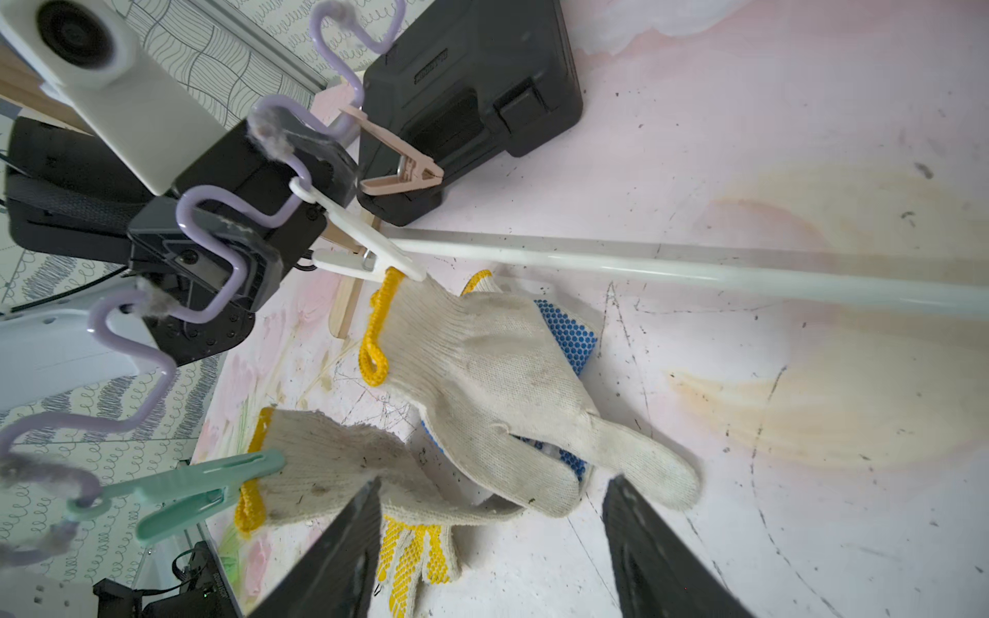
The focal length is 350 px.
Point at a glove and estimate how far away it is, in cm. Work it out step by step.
Position in the image: (519, 382)
Edge pixels: (462, 471), (567, 358)
Apparent span = √((567 − 462)² + (471 − 358)²) = 154 px
Physical span ≈ 8.6 cm
Distance = focal length × physical span / apparent span = 350 × 8.6 / 154 = 19.5 cm
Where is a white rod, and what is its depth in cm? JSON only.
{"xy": [870, 297], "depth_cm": 16.6}
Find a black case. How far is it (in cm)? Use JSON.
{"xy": [472, 86], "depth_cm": 28.4}
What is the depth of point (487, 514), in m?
0.233
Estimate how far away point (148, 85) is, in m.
0.166
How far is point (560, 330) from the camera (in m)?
0.237
